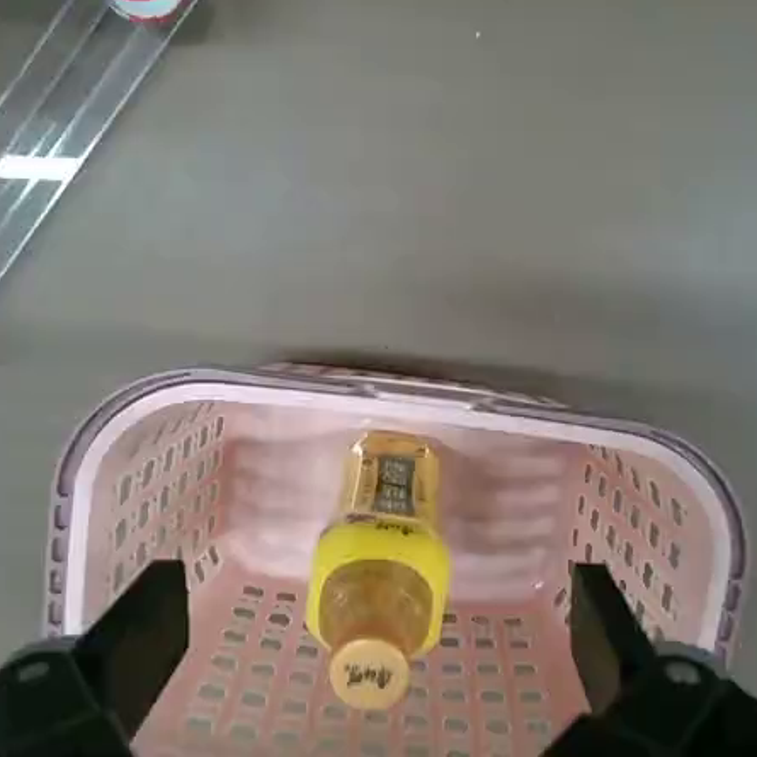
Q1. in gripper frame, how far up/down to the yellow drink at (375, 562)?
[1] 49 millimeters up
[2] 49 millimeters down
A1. 2

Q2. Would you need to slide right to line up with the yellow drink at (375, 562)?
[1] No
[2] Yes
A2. 1

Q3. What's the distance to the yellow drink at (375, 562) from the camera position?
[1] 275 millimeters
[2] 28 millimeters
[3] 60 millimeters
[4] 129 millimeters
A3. 1

